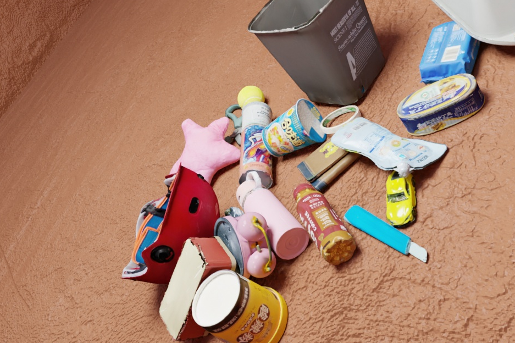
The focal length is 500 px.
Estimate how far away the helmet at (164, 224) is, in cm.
96.0
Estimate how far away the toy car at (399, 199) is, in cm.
82.5
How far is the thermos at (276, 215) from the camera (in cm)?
93.2
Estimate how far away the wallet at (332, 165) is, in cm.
97.0
